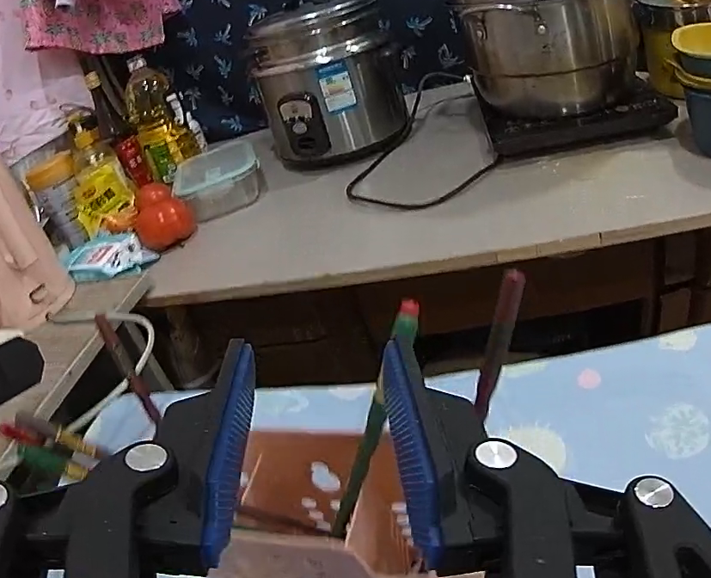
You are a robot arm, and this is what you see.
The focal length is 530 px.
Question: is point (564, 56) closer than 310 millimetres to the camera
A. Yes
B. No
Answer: B.

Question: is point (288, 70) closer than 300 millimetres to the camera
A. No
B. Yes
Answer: A.

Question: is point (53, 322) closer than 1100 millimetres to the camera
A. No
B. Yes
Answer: B.

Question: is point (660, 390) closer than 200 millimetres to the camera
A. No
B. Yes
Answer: A.

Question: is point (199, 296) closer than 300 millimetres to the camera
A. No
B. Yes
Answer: A.

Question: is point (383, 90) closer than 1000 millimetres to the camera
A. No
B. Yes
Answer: B.

